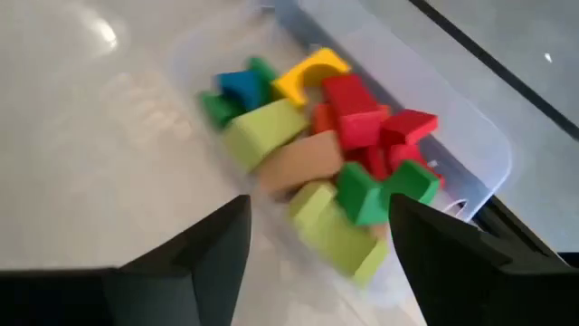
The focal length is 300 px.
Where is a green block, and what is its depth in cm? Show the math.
Location: (262, 129)
Endpoints: (250, 112), (277, 147)
Size in the image = √((277 − 250)² + (147 − 112)²) = 44 px
Real size ≈ 2.9 cm
Distance from the camera = focal length × real size ÷ size in the image = 300 × 2.9 ÷ 44 = 19.8 cm
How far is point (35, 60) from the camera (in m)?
0.258
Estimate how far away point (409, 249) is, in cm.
8.9
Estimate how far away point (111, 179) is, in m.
0.231
